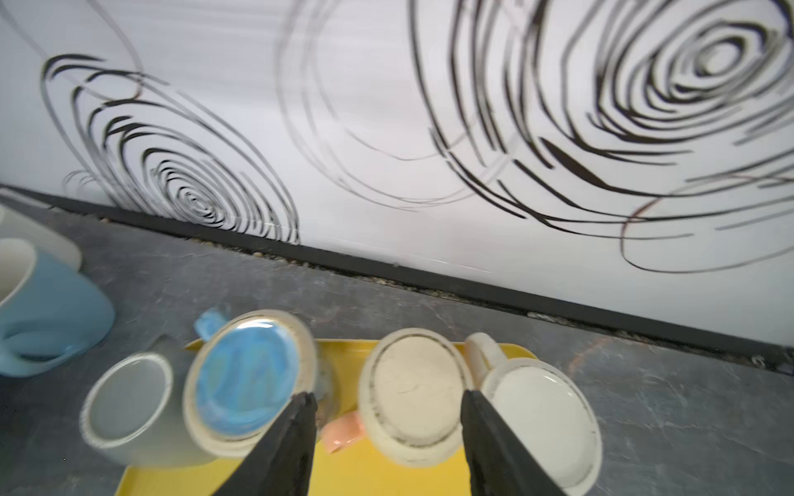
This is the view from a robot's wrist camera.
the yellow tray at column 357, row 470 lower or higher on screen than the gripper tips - lower
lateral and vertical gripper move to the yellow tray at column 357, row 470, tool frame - 2.5 cm left, then 18.6 cm down
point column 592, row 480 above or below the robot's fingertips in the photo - below
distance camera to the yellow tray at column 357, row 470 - 24.2 cm
